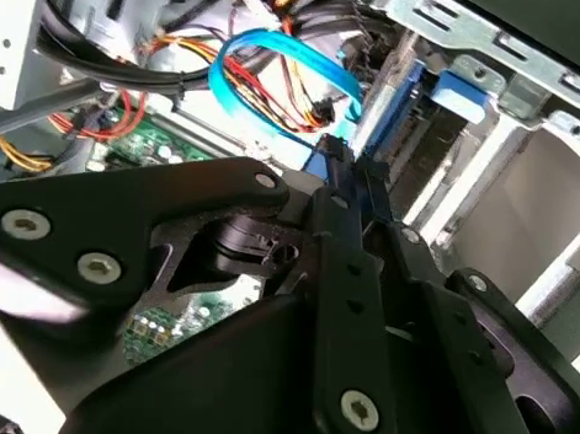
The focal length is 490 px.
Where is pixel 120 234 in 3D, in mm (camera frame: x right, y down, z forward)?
(-27, 3, 79)

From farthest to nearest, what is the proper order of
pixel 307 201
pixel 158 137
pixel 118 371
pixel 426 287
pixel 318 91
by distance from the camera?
1. pixel 158 137
2. pixel 318 91
3. pixel 307 201
4. pixel 426 287
5. pixel 118 371

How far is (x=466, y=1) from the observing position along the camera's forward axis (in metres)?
0.131

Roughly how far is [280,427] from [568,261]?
0.132m

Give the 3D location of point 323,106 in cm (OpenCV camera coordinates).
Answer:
(2.0, -6.7, 29.1)

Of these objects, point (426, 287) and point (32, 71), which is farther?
point (32, 71)

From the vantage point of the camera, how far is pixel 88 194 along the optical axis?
0.084 metres

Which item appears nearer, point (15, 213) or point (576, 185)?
point (15, 213)

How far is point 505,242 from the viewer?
25.2cm

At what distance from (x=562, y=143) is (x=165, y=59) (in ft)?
0.793

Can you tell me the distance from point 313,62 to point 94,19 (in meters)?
0.138

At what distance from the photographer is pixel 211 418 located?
0.063 m

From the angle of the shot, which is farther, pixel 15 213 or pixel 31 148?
pixel 31 148

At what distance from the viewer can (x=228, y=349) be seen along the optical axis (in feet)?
0.243

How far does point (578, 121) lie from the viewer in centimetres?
14.6

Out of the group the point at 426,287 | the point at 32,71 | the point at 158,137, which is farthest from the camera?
the point at 158,137

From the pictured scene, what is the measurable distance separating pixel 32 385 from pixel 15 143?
1.172 feet

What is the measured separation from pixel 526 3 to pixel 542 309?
101 mm

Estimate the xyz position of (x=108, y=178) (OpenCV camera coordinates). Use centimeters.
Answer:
(-3.3, -0.7, 9.0)

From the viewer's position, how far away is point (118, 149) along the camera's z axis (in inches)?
13.57

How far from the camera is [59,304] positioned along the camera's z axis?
2.64 inches

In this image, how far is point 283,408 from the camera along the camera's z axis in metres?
0.068

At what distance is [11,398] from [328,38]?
0.262 metres
